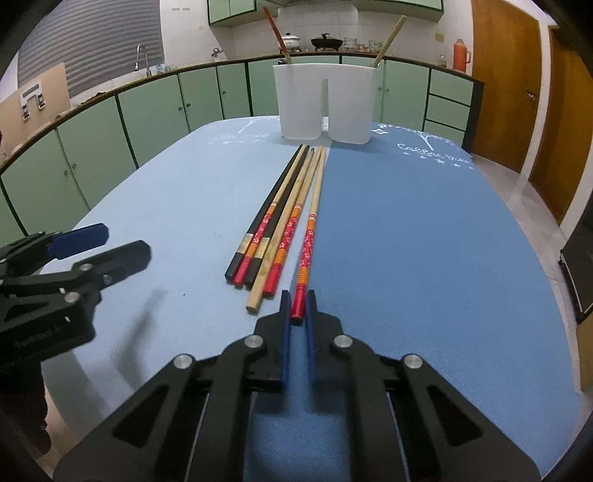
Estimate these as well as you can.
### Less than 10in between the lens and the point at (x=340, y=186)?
Yes

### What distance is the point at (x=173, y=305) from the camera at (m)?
0.128m

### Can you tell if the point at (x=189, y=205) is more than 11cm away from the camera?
Yes

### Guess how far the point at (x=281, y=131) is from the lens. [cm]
36.1cm

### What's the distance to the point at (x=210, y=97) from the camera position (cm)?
149.4cm

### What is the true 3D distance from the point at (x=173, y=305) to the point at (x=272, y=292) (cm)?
6.7cm

